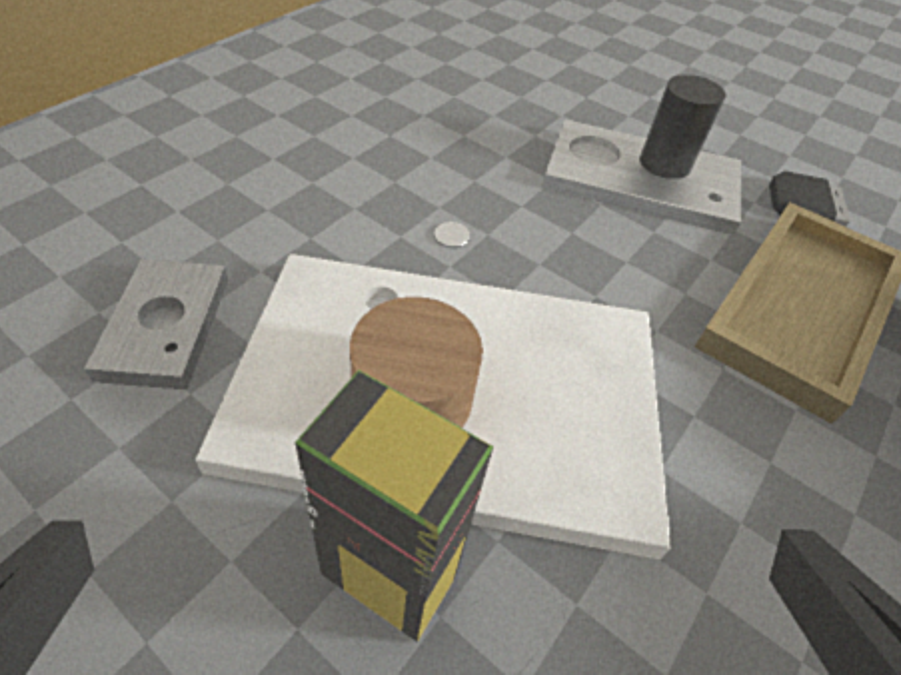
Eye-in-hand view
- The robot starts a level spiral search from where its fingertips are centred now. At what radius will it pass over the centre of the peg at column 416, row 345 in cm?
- 10.7 cm.
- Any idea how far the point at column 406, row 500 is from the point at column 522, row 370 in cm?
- 13.5 cm.
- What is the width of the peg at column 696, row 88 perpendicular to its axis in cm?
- 3.1 cm.
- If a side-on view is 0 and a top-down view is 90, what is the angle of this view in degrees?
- 51 deg.
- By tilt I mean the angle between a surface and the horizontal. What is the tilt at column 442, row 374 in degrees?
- 0 deg.
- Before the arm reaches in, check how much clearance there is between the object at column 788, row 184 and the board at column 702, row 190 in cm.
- 2.0 cm.
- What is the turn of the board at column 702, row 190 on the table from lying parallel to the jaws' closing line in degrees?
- 18 deg.
